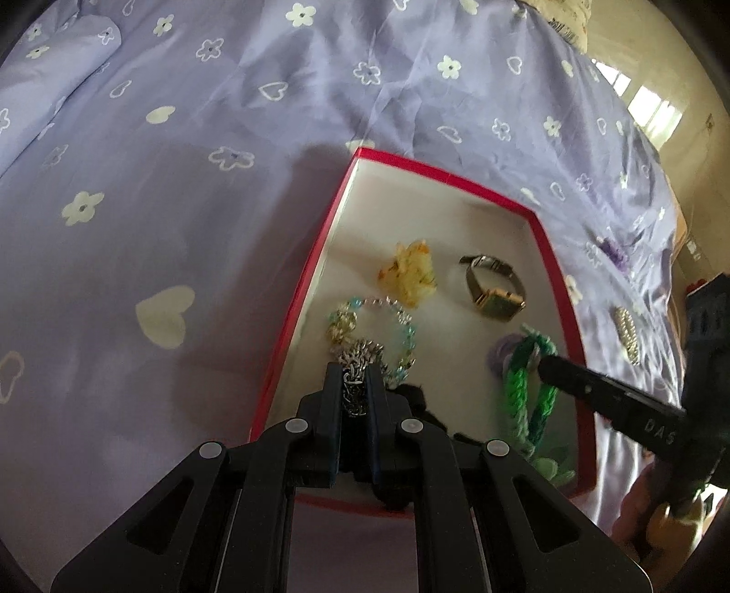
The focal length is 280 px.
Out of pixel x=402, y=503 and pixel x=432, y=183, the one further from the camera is pixel x=432, y=183.
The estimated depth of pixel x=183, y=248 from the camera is 154 mm.
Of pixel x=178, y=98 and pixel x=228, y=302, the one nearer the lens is pixel x=228, y=302.
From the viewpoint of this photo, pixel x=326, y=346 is 155 mm away.
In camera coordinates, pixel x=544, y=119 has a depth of 360 mm.
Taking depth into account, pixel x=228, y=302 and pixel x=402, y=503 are 136 mm apart.
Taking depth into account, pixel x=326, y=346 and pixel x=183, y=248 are 109 mm apart.
